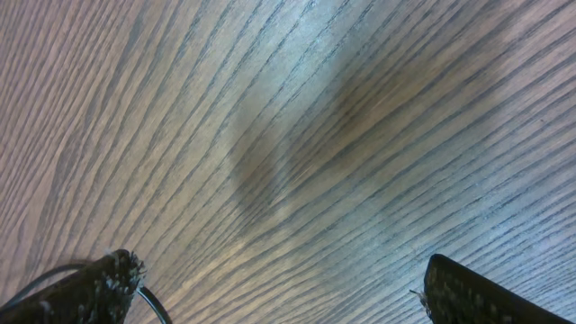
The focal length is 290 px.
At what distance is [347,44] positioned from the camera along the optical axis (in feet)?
0.43

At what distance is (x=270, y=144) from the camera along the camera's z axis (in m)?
0.15

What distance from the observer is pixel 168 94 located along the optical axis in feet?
0.52

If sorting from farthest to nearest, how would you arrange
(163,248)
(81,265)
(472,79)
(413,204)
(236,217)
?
(81,265)
(163,248)
(236,217)
(413,204)
(472,79)

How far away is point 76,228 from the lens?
209mm

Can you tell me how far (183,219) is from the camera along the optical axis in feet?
0.60

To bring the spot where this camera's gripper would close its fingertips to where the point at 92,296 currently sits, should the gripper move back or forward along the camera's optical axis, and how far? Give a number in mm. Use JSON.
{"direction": "back", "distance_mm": 24}

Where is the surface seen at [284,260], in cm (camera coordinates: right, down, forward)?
(0.0, 6.0, 17.5)

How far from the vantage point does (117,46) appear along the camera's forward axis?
15.7 centimetres

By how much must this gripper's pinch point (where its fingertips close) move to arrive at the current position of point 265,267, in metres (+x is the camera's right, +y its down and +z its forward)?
(-0.012, 0.031, 0.085)

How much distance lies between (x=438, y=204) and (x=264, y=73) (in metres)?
0.11

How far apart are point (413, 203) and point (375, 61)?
72 mm

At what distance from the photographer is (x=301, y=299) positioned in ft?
0.60

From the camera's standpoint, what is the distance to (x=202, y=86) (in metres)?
0.15

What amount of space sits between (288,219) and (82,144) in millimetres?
139

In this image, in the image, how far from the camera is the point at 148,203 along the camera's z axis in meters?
0.19

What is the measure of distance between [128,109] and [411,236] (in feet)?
0.56

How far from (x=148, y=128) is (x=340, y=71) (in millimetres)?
112

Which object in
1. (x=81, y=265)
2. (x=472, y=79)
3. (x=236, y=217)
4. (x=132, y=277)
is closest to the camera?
(x=132, y=277)

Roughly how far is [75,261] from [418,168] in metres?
0.25

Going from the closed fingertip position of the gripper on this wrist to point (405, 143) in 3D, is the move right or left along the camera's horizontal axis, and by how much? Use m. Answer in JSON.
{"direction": "right", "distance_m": 0.057}

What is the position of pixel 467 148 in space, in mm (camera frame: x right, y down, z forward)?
(83, -5, 132)

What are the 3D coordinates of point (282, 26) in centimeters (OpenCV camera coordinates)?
(-0.2, -6.2, 13.5)

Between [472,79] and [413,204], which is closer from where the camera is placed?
[472,79]

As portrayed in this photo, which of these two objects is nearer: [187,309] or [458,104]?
[458,104]

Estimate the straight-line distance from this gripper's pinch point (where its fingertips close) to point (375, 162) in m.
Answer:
0.07
